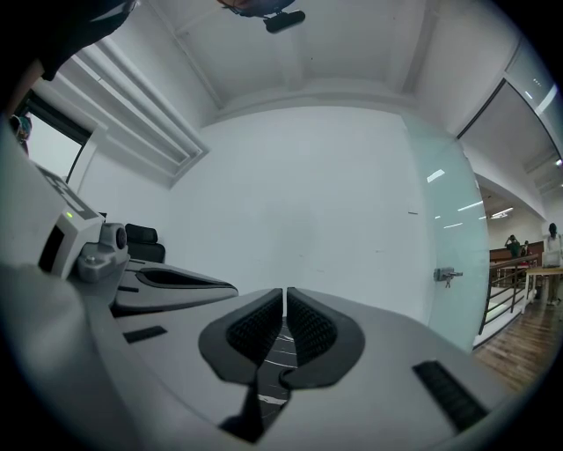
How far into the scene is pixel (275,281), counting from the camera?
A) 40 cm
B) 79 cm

B

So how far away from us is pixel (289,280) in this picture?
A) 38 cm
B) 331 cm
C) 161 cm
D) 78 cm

D

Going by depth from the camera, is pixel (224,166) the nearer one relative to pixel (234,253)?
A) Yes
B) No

B

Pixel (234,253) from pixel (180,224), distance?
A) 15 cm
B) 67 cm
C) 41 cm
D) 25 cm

B

